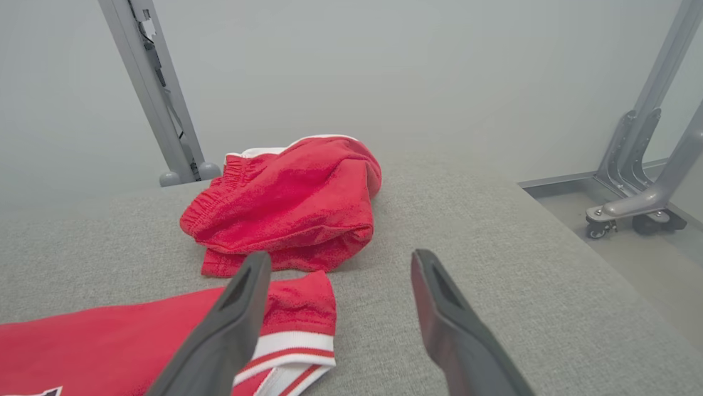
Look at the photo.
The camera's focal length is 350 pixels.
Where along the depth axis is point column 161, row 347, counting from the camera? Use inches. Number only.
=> 6.5
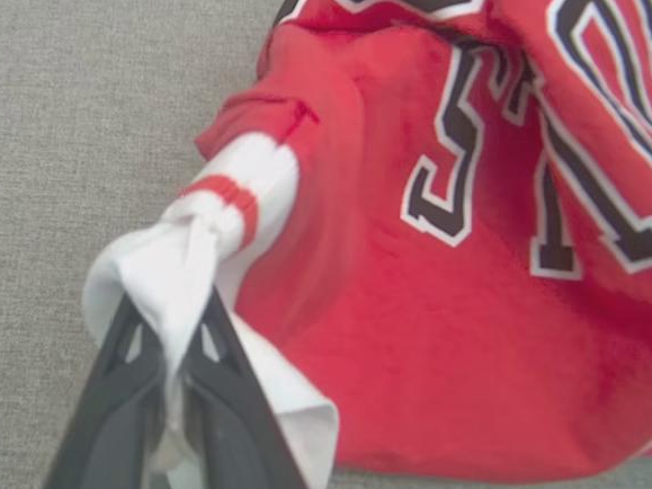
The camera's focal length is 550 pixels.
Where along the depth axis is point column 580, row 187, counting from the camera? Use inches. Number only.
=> 5.7
